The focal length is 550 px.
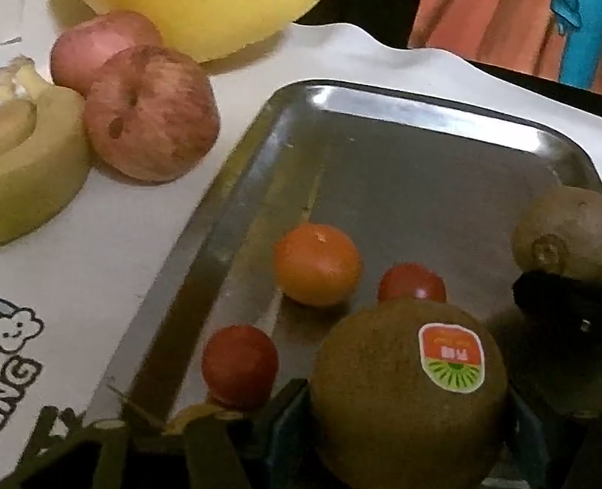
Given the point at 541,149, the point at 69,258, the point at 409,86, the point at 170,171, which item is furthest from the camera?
the point at 409,86

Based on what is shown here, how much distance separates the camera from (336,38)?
0.443 m

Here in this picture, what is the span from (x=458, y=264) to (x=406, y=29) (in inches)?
22.51

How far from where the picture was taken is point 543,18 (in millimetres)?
682

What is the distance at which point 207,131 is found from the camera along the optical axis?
0.240 meters

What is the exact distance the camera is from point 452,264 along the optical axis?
23.5cm

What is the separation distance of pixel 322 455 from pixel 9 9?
1.111ft

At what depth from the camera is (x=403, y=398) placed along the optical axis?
0.422 ft

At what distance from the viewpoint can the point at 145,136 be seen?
0.736 feet

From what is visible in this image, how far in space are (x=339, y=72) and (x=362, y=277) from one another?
0.223 metres

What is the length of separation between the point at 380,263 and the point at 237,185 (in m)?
0.076

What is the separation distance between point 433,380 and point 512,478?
6.4cm

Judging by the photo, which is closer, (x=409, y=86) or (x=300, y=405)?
(x=300, y=405)

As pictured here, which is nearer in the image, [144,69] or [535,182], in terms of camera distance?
[144,69]

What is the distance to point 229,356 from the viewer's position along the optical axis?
0.161m

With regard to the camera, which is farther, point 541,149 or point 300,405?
point 541,149

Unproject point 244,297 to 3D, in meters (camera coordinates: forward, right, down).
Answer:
(0.207, -0.022, 0.020)

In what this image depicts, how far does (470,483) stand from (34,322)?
15.7 cm

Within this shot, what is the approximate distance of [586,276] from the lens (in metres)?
0.170

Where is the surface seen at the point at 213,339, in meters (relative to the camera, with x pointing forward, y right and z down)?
(0.167, -0.028, 0.029)

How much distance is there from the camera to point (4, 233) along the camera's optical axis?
0.207 m

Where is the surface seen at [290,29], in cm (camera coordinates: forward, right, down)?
(45.9, -1.5, -18.8)

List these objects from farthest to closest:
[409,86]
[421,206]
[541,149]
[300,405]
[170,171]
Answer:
[409,86], [541,149], [421,206], [170,171], [300,405]
